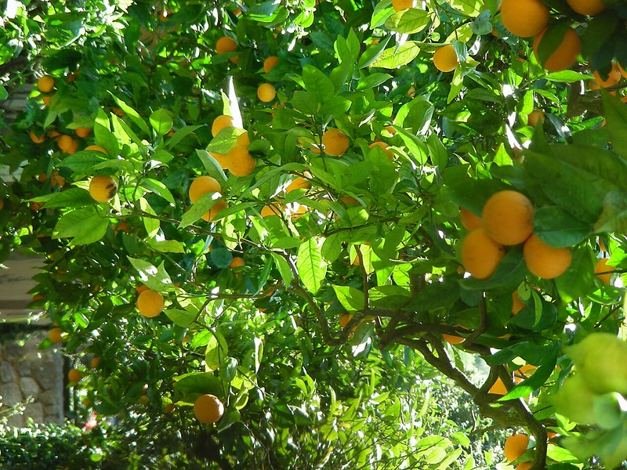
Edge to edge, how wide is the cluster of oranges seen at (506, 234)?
roughly 0.15 meters

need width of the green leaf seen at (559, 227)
About 0.05 meters, judging by the image.

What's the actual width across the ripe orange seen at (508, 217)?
The ripe orange seen at (508, 217): about 0.07 meters.

